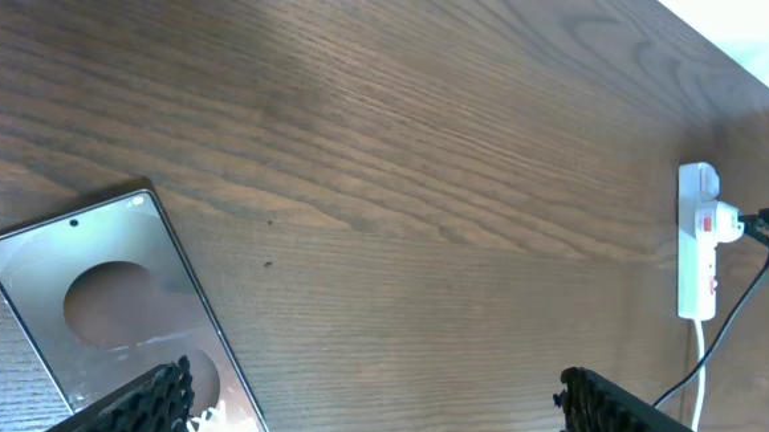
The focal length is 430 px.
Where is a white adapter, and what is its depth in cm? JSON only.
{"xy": [708, 217], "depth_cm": 54.2}
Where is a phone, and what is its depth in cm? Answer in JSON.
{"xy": [93, 273], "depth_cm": 21.4}
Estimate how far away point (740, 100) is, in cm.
72.2
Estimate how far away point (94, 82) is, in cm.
22.5
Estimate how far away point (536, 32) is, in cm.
42.7
